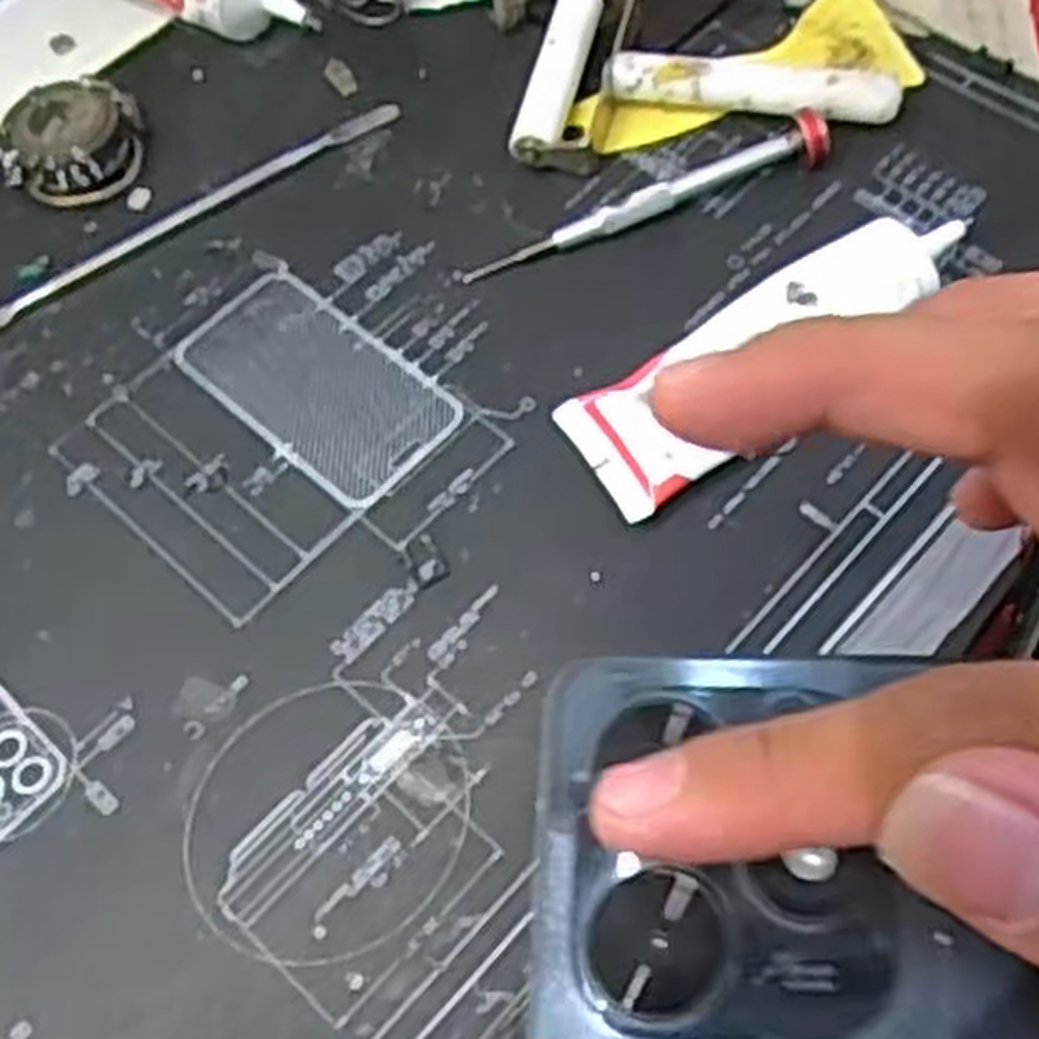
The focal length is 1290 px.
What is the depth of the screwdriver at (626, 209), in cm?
40.9
